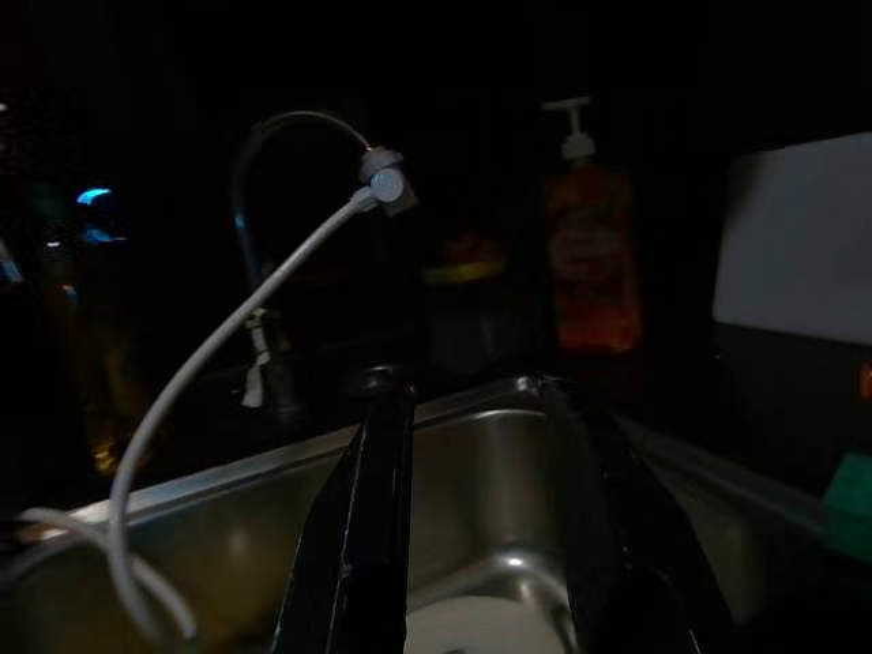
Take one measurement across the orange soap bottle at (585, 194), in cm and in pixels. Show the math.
True size ≈ 27.9 cm
Opposite edges: (577, 98), (600, 351)
Apparent size = √((600 − 577)² + (351 − 98)²) = 254 px
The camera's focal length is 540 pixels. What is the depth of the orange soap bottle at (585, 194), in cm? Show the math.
Depth = focal length × true size / apparent size = 540 × 27.9 / 254 = 59.3 cm
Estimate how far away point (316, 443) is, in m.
0.563
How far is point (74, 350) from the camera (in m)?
0.501
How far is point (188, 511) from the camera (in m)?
0.507
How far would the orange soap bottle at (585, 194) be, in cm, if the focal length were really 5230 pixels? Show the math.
Depth = focal length × true size / apparent size = 5230 × 27.9 / 254 = 574.5 cm
